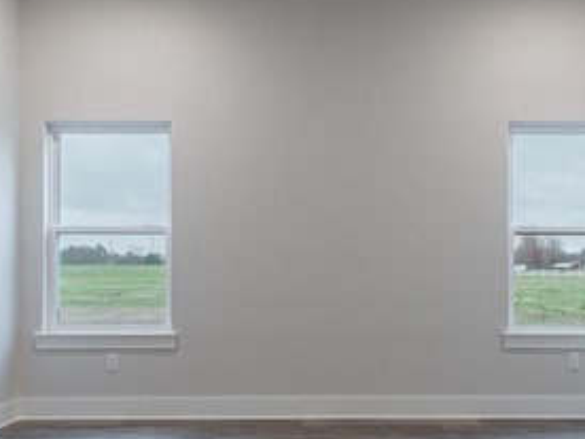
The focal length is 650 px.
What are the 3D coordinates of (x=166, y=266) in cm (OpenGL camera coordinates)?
(-86, -33, -464)

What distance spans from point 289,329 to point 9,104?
2.40 meters

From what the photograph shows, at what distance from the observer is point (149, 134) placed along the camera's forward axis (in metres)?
4.78

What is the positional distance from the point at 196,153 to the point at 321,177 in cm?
87

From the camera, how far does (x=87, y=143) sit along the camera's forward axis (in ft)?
15.9

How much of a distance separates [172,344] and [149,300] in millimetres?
374

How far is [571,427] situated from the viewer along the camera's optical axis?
395 centimetres

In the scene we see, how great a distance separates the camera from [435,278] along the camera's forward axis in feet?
14.5

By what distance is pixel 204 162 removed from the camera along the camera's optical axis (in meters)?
4.62

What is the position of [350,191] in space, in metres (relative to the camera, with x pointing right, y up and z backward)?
(0.42, 0.18, -4.52)

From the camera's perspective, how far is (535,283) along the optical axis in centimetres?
444

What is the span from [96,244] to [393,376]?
7.46 feet

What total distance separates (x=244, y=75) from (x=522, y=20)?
1.96m

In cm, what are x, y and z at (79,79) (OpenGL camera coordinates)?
(-144, 95, -476)

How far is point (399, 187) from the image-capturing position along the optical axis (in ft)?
14.7

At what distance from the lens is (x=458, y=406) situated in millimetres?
4306

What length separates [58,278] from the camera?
479 centimetres

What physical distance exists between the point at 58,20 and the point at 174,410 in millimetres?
2788
